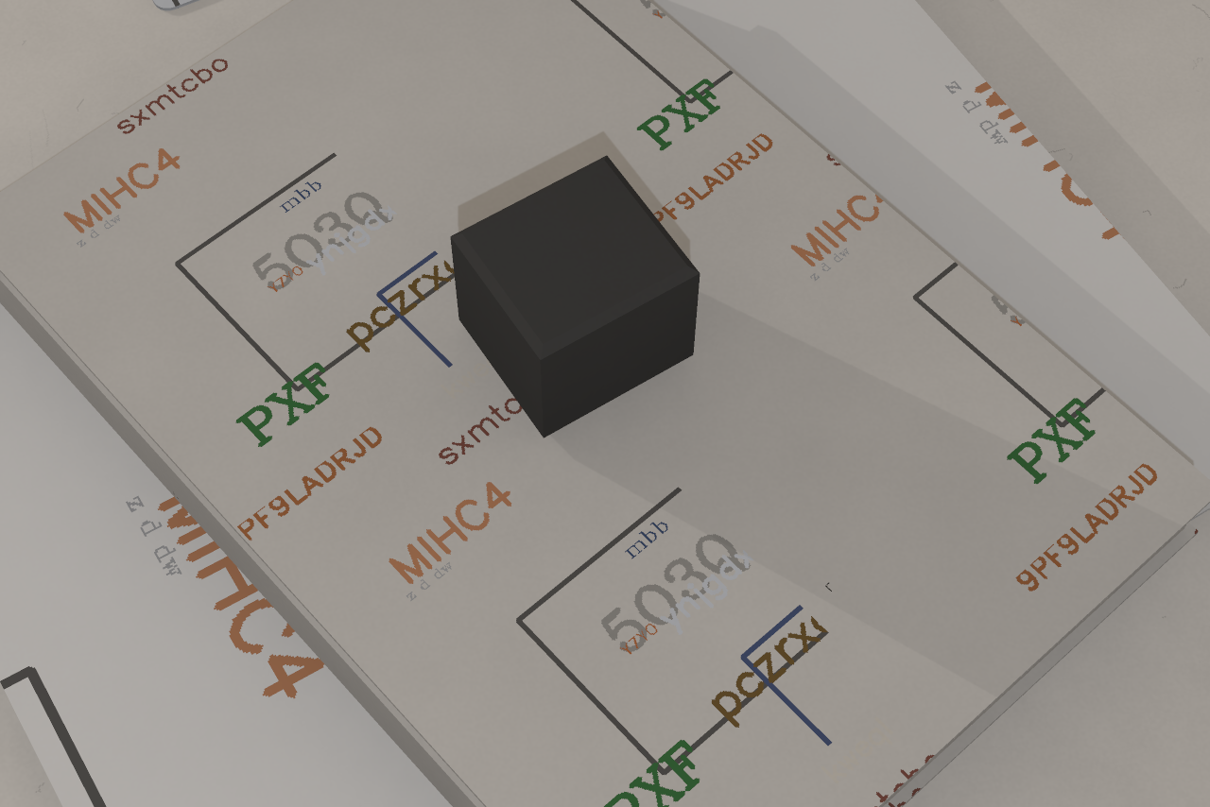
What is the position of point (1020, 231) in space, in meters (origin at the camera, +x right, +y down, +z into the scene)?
(0.078, -0.032, 0.399)

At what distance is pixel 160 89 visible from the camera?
0.39 meters

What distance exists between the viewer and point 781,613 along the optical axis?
34.2cm

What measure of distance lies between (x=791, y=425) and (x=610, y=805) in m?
0.07

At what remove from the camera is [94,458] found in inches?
14.72

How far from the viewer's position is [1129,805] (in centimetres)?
35.4

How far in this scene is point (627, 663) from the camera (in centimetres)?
33.7

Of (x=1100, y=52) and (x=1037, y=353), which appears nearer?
(x=1037, y=353)

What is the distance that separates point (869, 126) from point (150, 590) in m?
0.16

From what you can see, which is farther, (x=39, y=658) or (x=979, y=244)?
(x=979, y=244)

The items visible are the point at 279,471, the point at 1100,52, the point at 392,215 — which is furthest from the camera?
the point at 1100,52

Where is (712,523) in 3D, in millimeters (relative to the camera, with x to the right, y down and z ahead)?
(18, 20, 350)

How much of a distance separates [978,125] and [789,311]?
0.226 feet

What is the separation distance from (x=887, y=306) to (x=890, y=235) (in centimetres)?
1.5

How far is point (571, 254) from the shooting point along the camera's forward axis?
34.1cm

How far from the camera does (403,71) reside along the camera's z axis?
0.40 m

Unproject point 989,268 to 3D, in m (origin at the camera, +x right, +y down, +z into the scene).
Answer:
(0.072, -0.025, 0.395)

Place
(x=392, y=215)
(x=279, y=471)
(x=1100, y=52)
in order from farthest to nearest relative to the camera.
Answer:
(x=1100, y=52), (x=392, y=215), (x=279, y=471)

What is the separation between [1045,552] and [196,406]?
0.475 feet

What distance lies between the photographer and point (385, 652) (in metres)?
0.34

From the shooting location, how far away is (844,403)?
0.36 meters

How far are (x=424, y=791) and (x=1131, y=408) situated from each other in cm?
14.3
